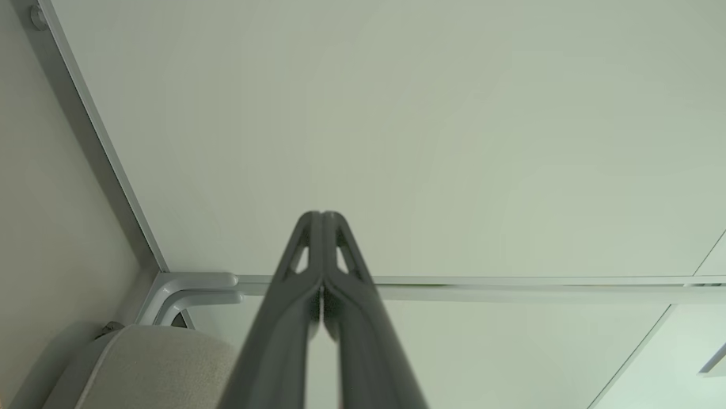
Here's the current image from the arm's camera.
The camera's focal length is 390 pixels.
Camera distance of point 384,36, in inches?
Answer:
23.5
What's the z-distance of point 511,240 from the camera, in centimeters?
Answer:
80.8
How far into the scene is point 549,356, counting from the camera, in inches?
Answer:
38.8
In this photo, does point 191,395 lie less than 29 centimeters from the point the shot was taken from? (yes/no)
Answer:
no
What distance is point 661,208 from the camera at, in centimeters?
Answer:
76.4
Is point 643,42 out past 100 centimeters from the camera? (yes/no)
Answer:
no
